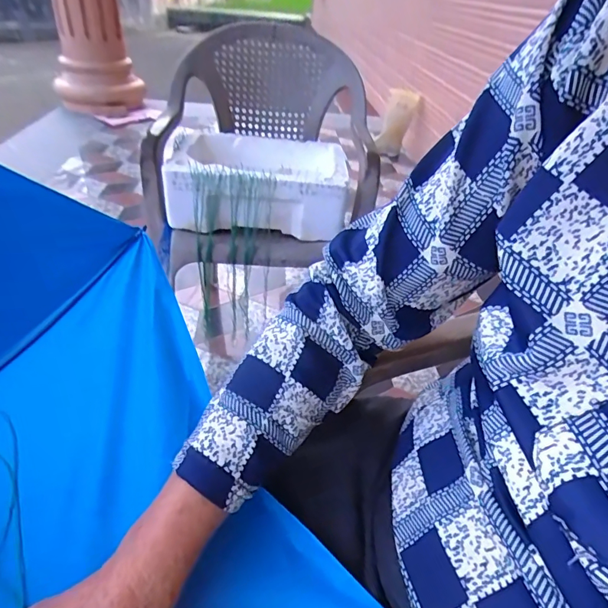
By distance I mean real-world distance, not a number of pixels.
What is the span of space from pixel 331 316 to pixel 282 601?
0.19m

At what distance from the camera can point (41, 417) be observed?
0.33 metres

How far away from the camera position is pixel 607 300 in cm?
17.8

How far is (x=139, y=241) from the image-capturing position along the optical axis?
390 millimetres

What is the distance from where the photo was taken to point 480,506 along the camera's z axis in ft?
0.77

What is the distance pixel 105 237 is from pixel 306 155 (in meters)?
0.77

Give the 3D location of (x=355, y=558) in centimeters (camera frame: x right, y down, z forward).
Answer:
(3.5, 17.4, 29.7)

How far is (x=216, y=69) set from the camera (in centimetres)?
107.2

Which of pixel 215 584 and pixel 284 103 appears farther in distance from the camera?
pixel 284 103

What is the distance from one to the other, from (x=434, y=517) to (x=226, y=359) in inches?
33.84

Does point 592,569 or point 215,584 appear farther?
point 215,584

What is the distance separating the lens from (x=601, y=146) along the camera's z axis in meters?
0.18

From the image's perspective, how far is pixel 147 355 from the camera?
360 millimetres

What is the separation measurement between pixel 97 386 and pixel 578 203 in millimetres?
345

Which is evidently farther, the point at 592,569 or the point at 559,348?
the point at 559,348

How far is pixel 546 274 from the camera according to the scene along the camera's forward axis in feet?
0.64

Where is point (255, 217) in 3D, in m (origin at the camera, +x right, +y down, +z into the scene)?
(-0.099, -0.178, 0.900)

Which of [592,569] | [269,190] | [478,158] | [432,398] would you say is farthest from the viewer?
[269,190]

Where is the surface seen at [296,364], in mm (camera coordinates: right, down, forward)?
(-5, 40, 286)

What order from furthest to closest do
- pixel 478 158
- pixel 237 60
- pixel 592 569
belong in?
pixel 237 60
pixel 478 158
pixel 592 569

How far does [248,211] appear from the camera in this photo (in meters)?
0.89

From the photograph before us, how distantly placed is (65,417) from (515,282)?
1.076ft

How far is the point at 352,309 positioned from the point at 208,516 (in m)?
0.15
